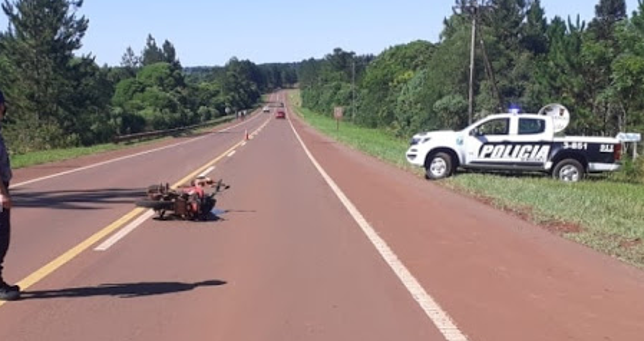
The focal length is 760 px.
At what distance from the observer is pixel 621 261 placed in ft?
30.3

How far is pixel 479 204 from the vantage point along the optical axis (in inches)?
608

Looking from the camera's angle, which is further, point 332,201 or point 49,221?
point 332,201

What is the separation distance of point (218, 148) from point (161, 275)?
3121cm

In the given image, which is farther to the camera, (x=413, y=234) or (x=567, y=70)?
(x=567, y=70)

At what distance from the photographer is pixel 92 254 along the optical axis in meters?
8.97

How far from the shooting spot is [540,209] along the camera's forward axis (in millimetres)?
13686

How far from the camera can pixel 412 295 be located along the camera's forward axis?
7.20 metres

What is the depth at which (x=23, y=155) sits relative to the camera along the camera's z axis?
32.7 metres

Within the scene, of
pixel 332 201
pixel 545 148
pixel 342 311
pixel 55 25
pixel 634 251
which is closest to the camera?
pixel 342 311

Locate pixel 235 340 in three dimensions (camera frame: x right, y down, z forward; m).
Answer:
(-0.64, 1.26, 5.69)

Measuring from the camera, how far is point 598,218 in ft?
40.5

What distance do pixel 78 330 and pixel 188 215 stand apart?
6167 millimetres

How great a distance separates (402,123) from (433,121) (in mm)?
10686

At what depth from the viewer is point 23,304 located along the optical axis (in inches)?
258

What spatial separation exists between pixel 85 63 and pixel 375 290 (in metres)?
47.8

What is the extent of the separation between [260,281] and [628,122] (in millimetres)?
47895

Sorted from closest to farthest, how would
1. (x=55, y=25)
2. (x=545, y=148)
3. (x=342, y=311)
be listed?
(x=342, y=311) < (x=545, y=148) < (x=55, y=25)

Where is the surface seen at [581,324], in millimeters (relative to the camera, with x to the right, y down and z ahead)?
(2106, 1250, 6319)

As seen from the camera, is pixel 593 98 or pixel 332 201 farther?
pixel 593 98

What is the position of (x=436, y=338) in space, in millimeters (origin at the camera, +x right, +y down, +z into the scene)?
(860, 1264, 5806)

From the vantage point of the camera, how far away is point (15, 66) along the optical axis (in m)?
47.1

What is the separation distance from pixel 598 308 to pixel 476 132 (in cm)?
1489
